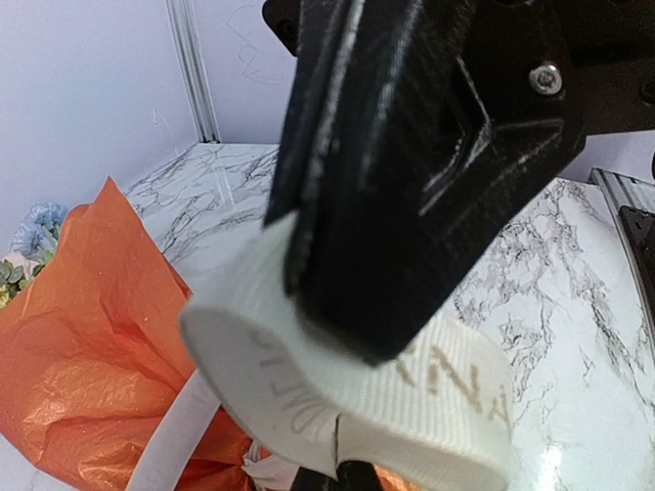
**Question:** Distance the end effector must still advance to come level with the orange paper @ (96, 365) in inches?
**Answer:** 3.1 inches.

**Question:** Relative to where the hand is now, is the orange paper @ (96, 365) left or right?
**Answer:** Left.

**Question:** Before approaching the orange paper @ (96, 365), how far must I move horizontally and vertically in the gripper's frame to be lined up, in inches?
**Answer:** Left by 6.4 inches / down by 2.5 inches.

